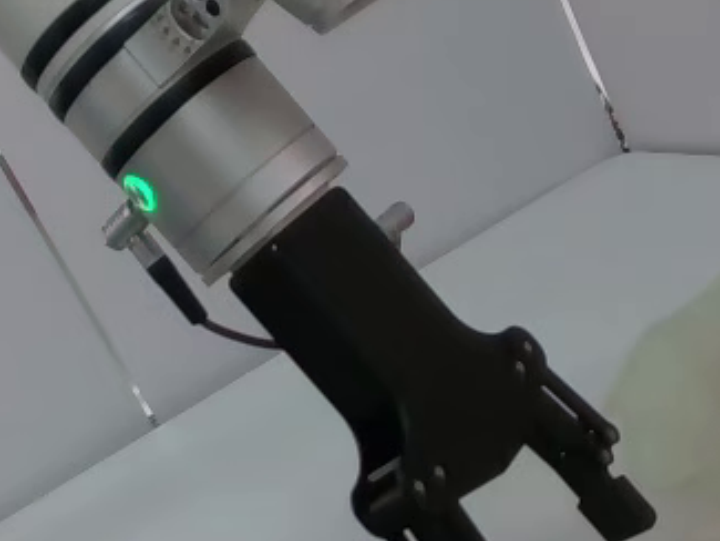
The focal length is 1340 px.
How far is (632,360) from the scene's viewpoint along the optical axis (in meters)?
0.556

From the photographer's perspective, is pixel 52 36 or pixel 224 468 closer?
pixel 52 36

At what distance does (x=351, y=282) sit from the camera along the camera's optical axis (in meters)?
0.374

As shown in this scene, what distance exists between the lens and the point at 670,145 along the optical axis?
96.9 centimetres

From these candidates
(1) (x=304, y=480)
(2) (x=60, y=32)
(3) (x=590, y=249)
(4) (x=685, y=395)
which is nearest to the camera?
(2) (x=60, y=32)

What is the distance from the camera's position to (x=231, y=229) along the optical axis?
1.217ft

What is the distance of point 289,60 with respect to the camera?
37.08 inches

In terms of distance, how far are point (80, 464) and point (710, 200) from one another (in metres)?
0.455

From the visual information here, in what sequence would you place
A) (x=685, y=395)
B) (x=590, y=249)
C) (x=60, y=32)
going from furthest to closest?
(x=590, y=249)
(x=685, y=395)
(x=60, y=32)

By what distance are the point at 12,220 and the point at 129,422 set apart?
0.163 m

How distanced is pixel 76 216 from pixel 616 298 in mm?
367

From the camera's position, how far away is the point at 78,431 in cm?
92.4

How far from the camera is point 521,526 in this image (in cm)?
57.9

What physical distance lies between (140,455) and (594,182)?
1.252 ft

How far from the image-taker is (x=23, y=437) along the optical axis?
2.989 feet

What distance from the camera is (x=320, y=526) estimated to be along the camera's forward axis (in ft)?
2.193

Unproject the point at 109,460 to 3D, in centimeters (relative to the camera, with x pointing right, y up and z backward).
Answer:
(-17.2, -13.0, -91.0)

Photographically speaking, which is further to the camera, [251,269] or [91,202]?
[91,202]

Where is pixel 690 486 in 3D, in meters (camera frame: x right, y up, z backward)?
(0.130, -0.086, -0.535)

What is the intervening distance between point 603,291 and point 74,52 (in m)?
0.476

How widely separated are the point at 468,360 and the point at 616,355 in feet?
1.078

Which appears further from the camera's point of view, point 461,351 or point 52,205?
point 52,205

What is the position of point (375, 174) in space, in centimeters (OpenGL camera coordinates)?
(1.1, 6.9, -97.5)
